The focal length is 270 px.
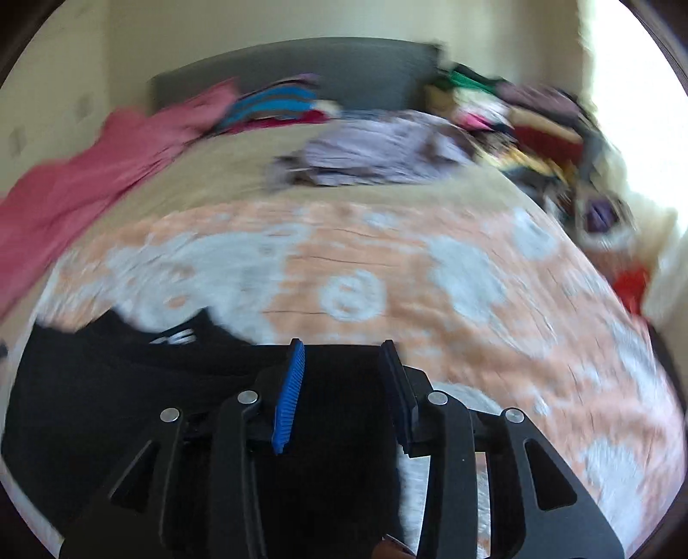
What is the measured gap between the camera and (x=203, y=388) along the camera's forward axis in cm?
14.2

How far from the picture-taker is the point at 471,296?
251mm

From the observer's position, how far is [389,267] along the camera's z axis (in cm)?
29.1

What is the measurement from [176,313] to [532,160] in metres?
1.584

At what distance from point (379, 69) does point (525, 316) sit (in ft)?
5.820

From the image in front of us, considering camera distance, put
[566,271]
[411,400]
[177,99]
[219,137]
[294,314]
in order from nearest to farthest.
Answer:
[411,400] → [294,314] → [566,271] → [219,137] → [177,99]

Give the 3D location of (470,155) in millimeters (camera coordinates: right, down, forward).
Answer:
(310, -304, 533)

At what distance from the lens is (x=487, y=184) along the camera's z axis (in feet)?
1.755

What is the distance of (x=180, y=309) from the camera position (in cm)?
24.1

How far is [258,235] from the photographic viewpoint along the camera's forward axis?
1.125ft

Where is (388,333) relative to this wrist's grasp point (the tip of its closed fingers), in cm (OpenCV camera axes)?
(3.9, 0.9, 9.5)

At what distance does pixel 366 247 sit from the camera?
1.041ft

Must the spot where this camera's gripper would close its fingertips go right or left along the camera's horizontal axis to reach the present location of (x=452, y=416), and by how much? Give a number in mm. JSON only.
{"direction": "right", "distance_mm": 31}

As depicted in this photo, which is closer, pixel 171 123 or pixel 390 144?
pixel 390 144

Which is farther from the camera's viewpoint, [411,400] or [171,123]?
[171,123]

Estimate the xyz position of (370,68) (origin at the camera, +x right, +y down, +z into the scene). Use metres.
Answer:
(0.186, -1.383, 1.293)

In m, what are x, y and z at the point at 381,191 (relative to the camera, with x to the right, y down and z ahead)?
(0.073, -0.167, 0.470)

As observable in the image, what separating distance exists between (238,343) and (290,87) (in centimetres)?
152.8

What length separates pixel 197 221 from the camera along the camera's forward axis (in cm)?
38.5

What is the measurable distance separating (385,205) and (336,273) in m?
0.202

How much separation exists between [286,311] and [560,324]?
292 mm

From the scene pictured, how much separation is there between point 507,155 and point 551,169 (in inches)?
12.41

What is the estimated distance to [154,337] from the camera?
19.3cm

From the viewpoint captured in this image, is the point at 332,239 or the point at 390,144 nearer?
the point at 332,239

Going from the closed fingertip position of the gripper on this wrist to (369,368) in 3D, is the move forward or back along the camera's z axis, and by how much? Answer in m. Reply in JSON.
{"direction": "forward", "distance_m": 0.024}

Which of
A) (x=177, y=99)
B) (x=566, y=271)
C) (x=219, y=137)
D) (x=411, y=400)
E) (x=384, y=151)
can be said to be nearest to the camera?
(x=411, y=400)

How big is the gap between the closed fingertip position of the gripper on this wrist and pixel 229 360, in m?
0.094
